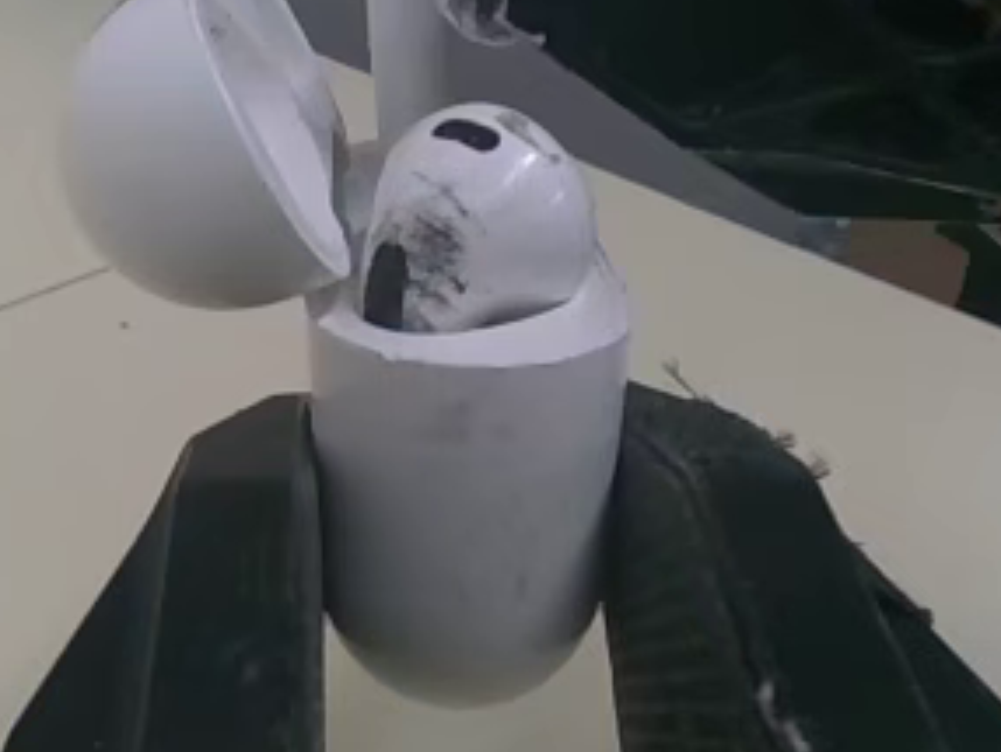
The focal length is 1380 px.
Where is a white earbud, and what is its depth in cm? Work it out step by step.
Position in the image: (481, 215)
Edges: (372, 218), (593, 218)
Size in the image = 593 − 372 = 221 px
True size ≈ 1.3 cm
Distance from the camera = focal length × true size ÷ size in the image = 1380 × 1.3 ÷ 221 = 8.1 cm
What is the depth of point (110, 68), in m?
0.077
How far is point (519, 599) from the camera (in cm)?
8.3
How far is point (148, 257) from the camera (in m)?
0.081
